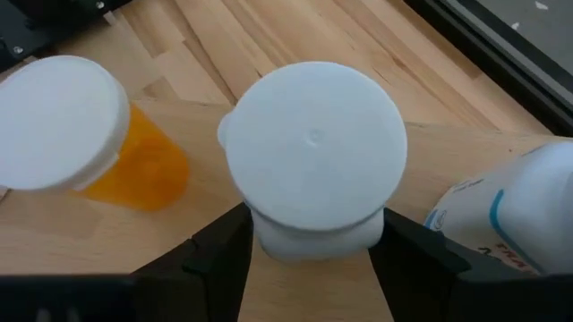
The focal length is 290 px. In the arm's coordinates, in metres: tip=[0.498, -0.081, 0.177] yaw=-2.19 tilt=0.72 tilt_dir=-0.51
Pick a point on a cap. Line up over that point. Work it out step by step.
Cap: pixel (313, 148)
Going straight down, the gripper lands at: (312, 211)
Offset right in the image ≈ 0.001 m
Offset up in the image ≈ 0.004 m
Image right, in the arm's axes = (cos(yaw), sin(yaw)) = (cos(-2.19), sin(-2.19)) = (-0.580, -0.814)
Image up, in the arm's axes = (-sin(yaw), cos(yaw)) = (0.814, -0.580)
Move = offset right × image right + offset up × image up = 0.001 × (-0.580, -0.814) + 0.004 × (0.814, -0.580) = (0.003, -0.003) m
New position = tip + move = (0.498, -0.081) + (0.003, -0.003) = (0.501, -0.084) m
Distance to move = √(0.003² + (-0.003)²) = 0.004 m
Already lined up (within 0.02 m)? 0.004 < 0.02, so yes
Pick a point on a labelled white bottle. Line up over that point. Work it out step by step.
Labelled white bottle: pixel (510, 215)
Going straight down, the gripper lands at: (312, 211)
Offset right in the image ≈ 0.056 m
Offset up in the image ≈ -0.006 m
Image right, in the arm's axes = (cos(yaw), sin(yaw)) = (cos(-2.19), sin(-2.19)) = (-0.580, -0.814)
Image up, in the arm's axes = (-sin(yaw), cos(yaw)) = (0.814, -0.580)
Move = offset right × image right + offset up × image up = 0.056 × (-0.580, -0.814) + (-0.006) × (0.814, -0.580) = (-0.037, -0.042) m
New position = tip + move = (0.498, -0.081) + (-0.037, -0.042) = (0.461, -0.123) m
Distance to move = √((-0.037)² + (-0.042)²) = 0.056 m
Already lined up (within 0.02 m)? 0.056 ≥ 0.02, so no
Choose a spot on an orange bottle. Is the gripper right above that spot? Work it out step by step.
Orange bottle: pixel (134, 170)
Going straight down, the gripper lands at: (312, 211)
Offset right in the image ≈ -0.064 m
Offset up in the image ≈ 0.014 m
Image right, in the arm's axes = (cos(yaw), sin(yaw)) = (cos(-2.19), sin(-2.19)) = (-0.580, -0.814)
Image up, in the arm's axes = (-sin(yaw), cos(yaw)) = (0.814, -0.580)
Move = offset right × image right + offset up × image up = -0.064 × (-0.580, -0.814) + 0.014 × (0.814, -0.580) = (0.049, 0.044) m
New position = tip + move = (0.498, -0.081) + (0.049, 0.044) = (0.547, -0.037) m
Distance to move = √(0.049² + 0.044²) = 0.066 m
Lined up (within 0.02 m)? 0.066 ≥ 0.02, so no
